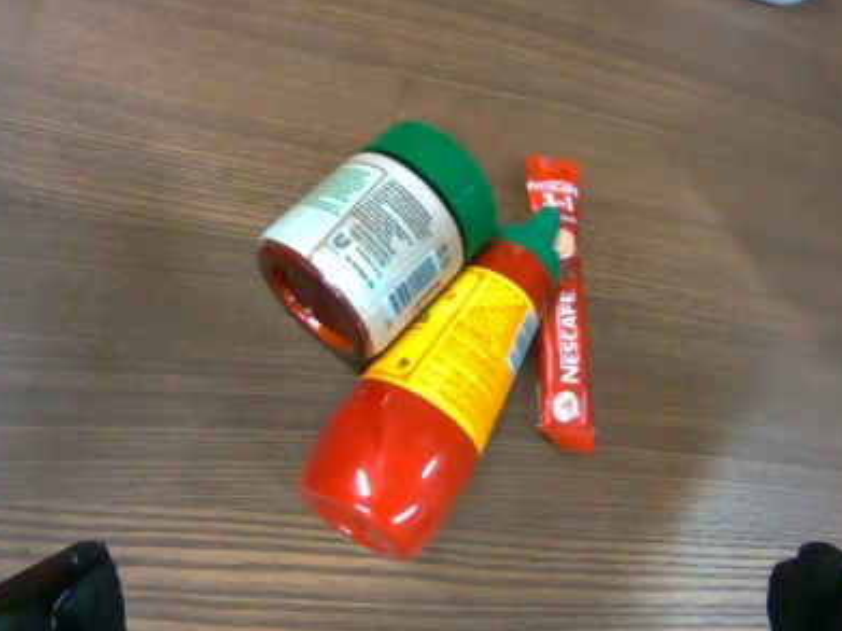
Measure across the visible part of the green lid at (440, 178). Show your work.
Actual span ≈ 6.1 cm
Edge pixels: (394, 127), (493, 236)
Span in the image = √((493 - 394)² + (236 - 127)²) = 147 px
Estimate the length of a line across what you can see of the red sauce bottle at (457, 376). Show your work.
Actual span ≈ 5.0 cm
Edge pixels: (400, 340), (503, 405)
Span in the image = √((503 - 400)² + (405 - 340)²) = 122 px
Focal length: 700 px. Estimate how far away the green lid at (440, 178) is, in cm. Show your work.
Distance from the camera = focal length · actual span / span in the image = 700 · 6.1 / 147 = 29.0 cm
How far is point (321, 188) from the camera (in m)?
0.274
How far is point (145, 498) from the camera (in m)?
0.275
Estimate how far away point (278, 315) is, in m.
0.309
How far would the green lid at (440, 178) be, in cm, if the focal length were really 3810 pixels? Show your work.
Distance from the camera = focal length · actual span / span in the image = 3810 · 6.1 / 147 = 158.1 cm
